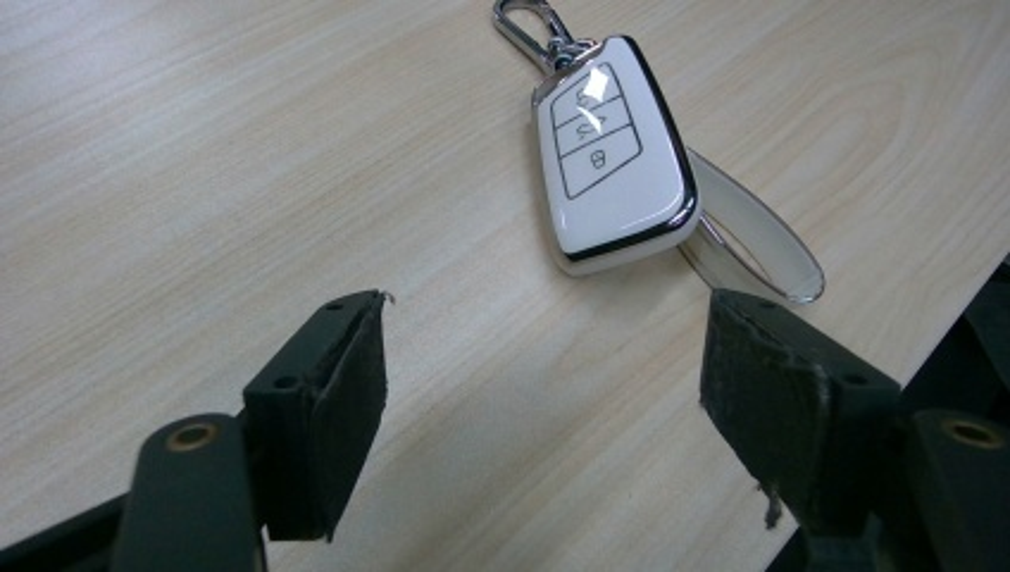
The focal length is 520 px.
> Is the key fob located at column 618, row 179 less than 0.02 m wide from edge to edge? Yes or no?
No
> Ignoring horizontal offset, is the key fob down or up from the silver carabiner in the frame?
Down
